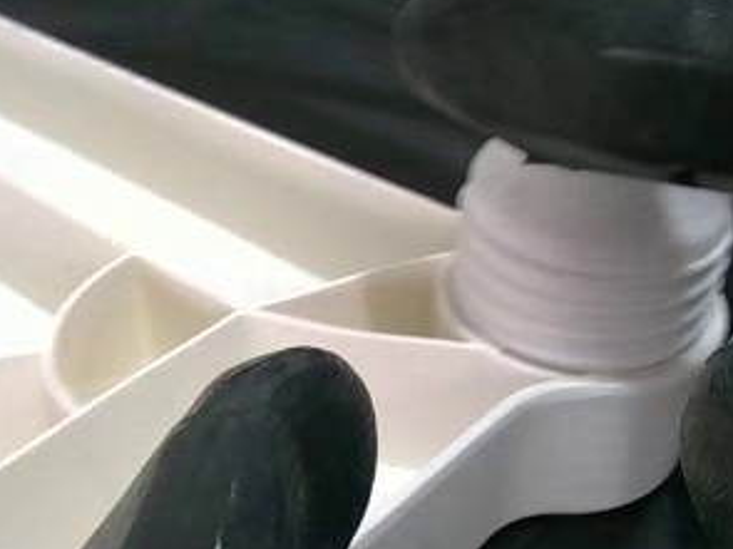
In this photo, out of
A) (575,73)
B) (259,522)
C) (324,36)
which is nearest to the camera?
(259,522)

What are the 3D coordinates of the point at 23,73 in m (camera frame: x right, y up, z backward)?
(-0.087, 0.051, -0.269)

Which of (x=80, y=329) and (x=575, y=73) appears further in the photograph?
(x=80, y=329)

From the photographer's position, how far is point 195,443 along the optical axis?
77 mm

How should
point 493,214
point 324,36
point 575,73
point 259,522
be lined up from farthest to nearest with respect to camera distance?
point 324,36
point 493,214
point 575,73
point 259,522

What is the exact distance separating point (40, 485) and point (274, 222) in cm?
8.9

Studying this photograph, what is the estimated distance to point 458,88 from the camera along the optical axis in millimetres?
145

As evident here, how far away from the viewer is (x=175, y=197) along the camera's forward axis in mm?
247

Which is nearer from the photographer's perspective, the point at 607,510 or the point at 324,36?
the point at 607,510

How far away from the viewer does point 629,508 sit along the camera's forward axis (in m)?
0.18

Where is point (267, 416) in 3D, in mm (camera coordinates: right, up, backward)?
(-8, -11, -82)

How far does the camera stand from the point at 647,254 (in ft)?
0.52

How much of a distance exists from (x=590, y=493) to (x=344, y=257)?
0.239ft

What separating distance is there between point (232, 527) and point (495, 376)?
0.11 metres

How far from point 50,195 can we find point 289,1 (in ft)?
0.53

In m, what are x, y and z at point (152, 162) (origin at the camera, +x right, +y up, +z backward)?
(-0.050, 0.027, -0.249)

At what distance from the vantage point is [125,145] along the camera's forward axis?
0.25 meters

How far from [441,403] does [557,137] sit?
0.196 feet

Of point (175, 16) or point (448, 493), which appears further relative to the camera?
point (175, 16)

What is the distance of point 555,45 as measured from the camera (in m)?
0.13

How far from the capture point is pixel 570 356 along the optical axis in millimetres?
170

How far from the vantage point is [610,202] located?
153 millimetres

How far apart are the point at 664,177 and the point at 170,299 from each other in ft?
0.32
